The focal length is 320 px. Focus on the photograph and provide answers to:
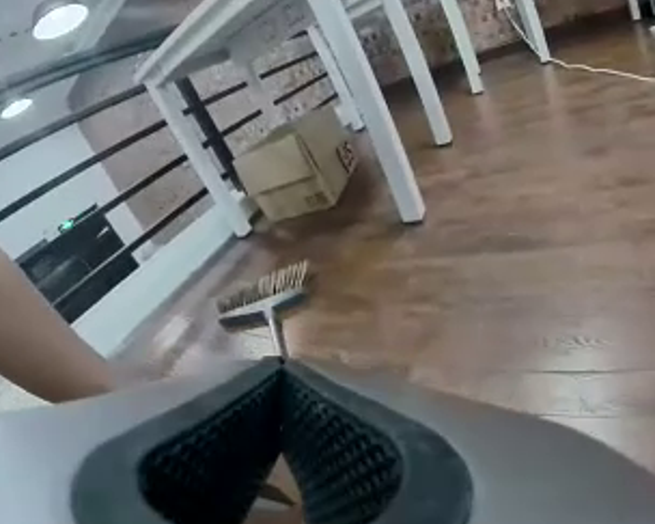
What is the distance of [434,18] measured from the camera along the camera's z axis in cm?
179.4

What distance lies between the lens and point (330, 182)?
1117mm

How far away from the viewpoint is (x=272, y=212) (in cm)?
119.9

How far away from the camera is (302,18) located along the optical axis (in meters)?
0.887

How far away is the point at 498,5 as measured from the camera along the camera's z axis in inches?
61.98
